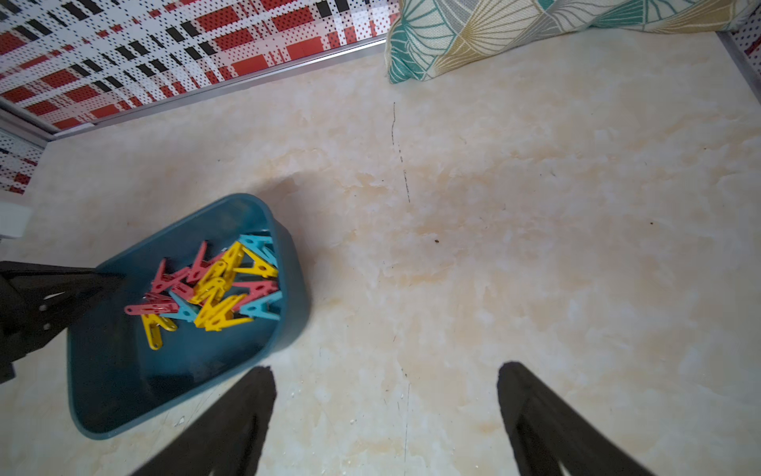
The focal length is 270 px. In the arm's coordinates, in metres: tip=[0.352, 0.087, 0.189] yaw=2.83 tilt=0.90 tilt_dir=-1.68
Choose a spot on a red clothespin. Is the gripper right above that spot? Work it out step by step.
Red clothespin: at (260, 288)
Going straight down, the gripper lands at: (427, 371)
Gap right in the image ≈ -0.185 m
Gap up in the image ≈ 0.077 m
Image right, in the arm's axes = (cos(yaw), sin(yaw)) = (cos(2.83), sin(2.83)) = (-0.952, 0.307)
Image up, in the arm's axes = (-sin(yaw), cos(yaw)) = (-0.307, -0.952)
Move = gap right × image right + gap up × image up = -0.185 × (-0.952, 0.307) + 0.077 × (-0.307, -0.952) = (0.152, -0.130) m
Goal = tip + move = (0.352, 0.087) + (0.152, -0.130) = (0.504, -0.043) m
Length of the move = √(0.152² + (-0.130)²) = 0.200 m
Lined up (within 0.02 m)? 0.200 ≥ 0.02, so no
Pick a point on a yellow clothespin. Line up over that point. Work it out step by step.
Yellow clothespin: at (154, 321)
Going straight down, the gripper lands at: (427, 371)
Gap right in the image ≈ -0.335 m
Gap up in the image ≈ 0.046 m
Image right, in the arm's axes = (cos(yaw), sin(yaw)) = (cos(2.83), sin(2.83)) = (-0.952, 0.307)
Image up, in the arm's axes = (-sin(yaw), cos(yaw)) = (-0.307, -0.952)
Move = gap right × image right + gap up × image up = -0.335 × (-0.952, 0.307) + 0.046 × (-0.307, -0.952) = (0.305, -0.147) m
Goal = tip + move = (0.352, 0.087) + (0.305, -0.147) = (0.657, -0.060) m
Length of the move = √(0.305² + (-0.147)²) = 0.339 m
Lined up before moving (within 0.02 m)? 0.339 ≥ 0.02, so no
